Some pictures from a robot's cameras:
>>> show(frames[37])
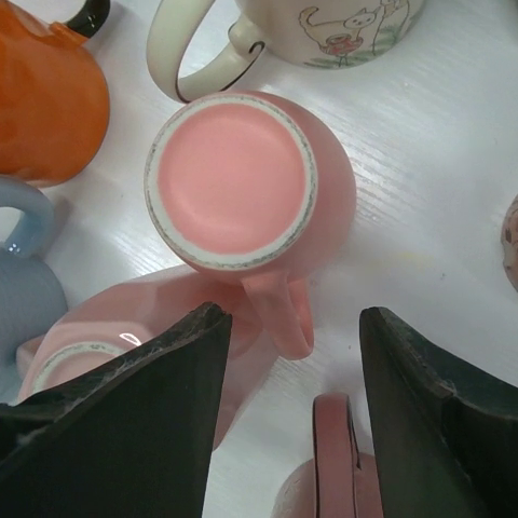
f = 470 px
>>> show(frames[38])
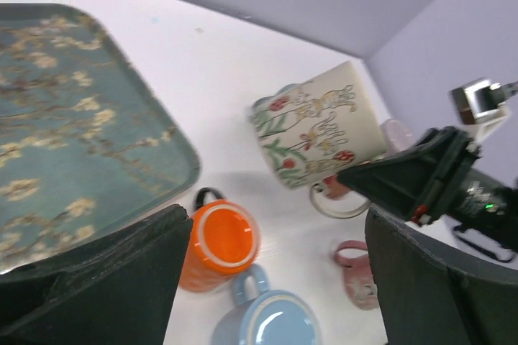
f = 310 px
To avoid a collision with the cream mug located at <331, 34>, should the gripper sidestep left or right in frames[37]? Left
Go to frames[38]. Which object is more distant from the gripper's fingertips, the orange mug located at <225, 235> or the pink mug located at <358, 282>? The pink mug
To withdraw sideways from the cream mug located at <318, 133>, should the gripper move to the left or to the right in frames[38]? Left
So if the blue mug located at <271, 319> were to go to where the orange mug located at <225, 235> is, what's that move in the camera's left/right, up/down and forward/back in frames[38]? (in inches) Left: 2.0 inches / up: 3.3 inches / forward: 0.5 inches
